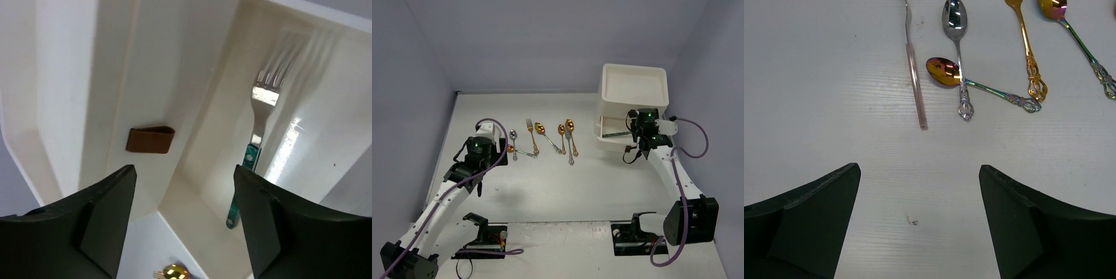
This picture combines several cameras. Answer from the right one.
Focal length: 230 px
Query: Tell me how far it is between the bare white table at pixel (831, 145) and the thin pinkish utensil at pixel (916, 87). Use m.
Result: approximately 0.138 m
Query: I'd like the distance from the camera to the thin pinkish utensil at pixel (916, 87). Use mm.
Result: approximately 303 mm
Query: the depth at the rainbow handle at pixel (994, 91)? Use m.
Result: approximately 0.305 m
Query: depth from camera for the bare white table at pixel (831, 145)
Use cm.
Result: approximately 30.3 cm
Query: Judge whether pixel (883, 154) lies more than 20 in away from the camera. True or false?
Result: false
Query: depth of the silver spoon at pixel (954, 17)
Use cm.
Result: approximately 29.6 cm
